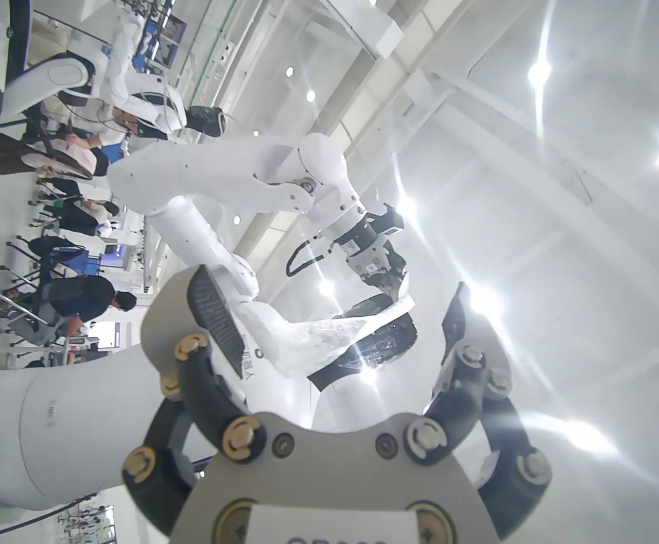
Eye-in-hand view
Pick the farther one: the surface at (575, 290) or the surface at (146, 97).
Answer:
The surface at (575, 290).
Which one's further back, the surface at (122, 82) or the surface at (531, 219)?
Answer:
The surface at (531, 219).
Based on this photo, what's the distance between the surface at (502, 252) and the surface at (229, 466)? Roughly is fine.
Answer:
416 centimeters.
